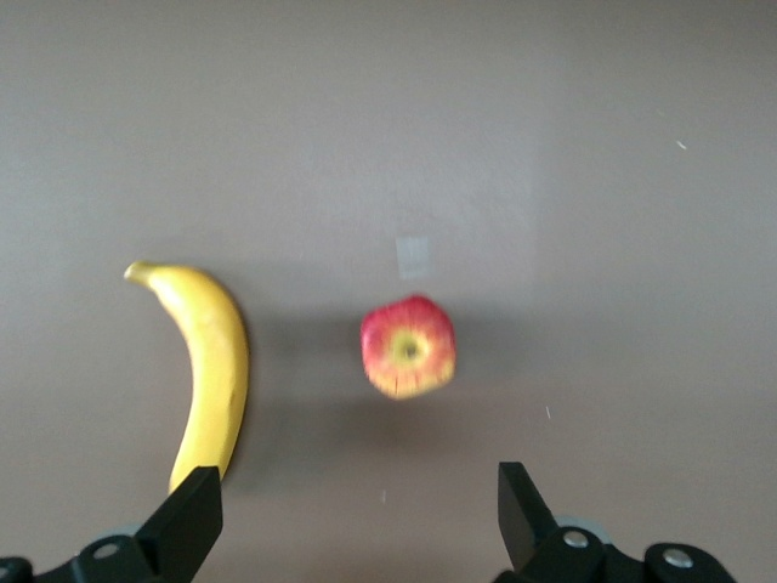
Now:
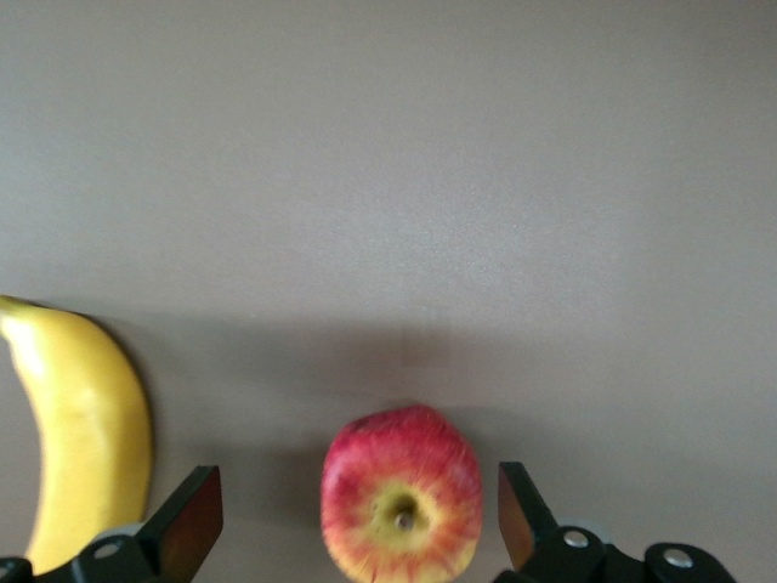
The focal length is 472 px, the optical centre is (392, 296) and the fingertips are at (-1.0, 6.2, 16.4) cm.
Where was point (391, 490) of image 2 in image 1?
[400, 337]
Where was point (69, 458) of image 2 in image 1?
[206, 350]
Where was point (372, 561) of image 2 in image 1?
[394, 376]
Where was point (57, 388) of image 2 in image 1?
[191, 311]
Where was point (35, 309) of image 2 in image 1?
[165, 267]
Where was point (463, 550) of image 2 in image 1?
[444, 366]
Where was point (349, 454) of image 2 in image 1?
[374, 323]
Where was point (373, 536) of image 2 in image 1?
[393, 363]
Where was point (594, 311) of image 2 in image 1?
[519, 226]
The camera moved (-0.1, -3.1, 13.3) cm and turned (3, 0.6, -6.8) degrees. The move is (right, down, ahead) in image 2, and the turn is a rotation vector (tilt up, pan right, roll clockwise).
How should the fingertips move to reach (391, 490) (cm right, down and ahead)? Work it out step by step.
Match in image 1: (400, 337)
Lens distortion: small
With the camera's turn undone = (400, 337) rotated by (-3, -0.6, 6.8) degrees = (389, 362)
Disparity in y = 362 - 490 = -128 px
Pixels from centre = 362 - 296 = 66 px
Depth = (focal length × move down - pixels from centre × move ahead) / disparity = (472 × (-3.1) - 66 × 13.3) / (-128) = (-1463.2 - 877.8) / (-128) = -2341 / (-128) = 18.3 cm
Right of the camera = (x - centre x) × depth / focal length = (391 - 392) × 18.3 / 472 = 0.0 cm
Down from the camera = (y - centre y) × depth / focal length = (490 - 296) × 18.3 / 472 = 7.5 cm
Offset = (right, down, depth) - fingertips = (0.0, 7.5, 18.3) - (-1.0, 6.2, 16.4) = (1.0, 1.3, 1.9) cm
Between the fingers? no
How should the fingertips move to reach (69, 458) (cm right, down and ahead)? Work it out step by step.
Match in image 1: (206, 350)
Lens distortion: small
With the camera's turn undone = (206, 350) rotated by (-3, -0.6, 6.8) degrees = (192, 352)
Disparity in x = 192 - 69 = 123 px
Pixels from centre = 192 - 392 = -200 px
Depth = (focal length × move right - pixels from centre × move ahead) / disparity = (472 × (-0.1) - (-200) × 13.3) / 123 = (-47.2 - (-2660)) / 123 = 2612.8 / 123 = 21.2 cm
Right of the camera ≈ -14.7 cm
Down from the camera ≈ 7.4 cm
Offset = (right, down, depth) - fingertips = (-14.7, 7.4, 21.2) - (-1.0, 6.2, 16.4) = (-13.7, 1.2, 4.8) cm
Between the fingers? no
